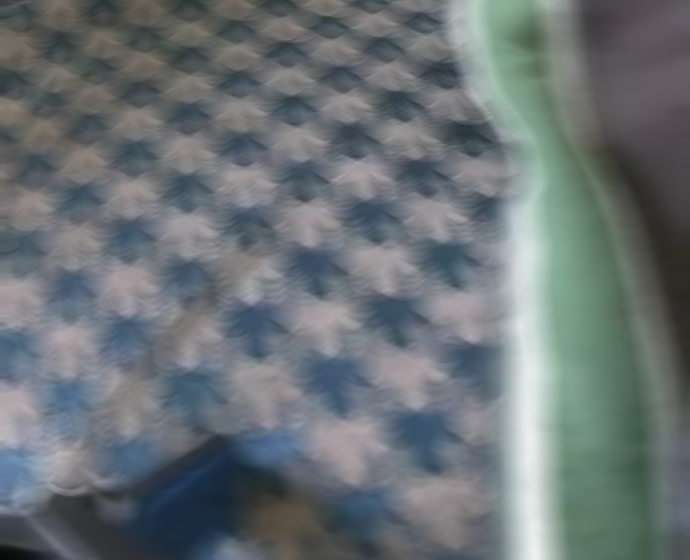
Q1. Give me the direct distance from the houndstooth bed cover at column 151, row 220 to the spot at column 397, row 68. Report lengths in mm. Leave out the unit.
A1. 94

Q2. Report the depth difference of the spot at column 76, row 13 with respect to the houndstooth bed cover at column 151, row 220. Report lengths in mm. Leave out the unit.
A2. 57

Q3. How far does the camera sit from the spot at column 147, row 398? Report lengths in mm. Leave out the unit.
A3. 171

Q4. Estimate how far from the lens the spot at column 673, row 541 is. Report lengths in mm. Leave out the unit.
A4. 128

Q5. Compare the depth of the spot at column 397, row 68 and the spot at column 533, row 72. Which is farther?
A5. spot at column 397, row 68

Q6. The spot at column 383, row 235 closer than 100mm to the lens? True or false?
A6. False.

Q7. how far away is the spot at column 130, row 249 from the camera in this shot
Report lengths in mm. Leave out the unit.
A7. 198

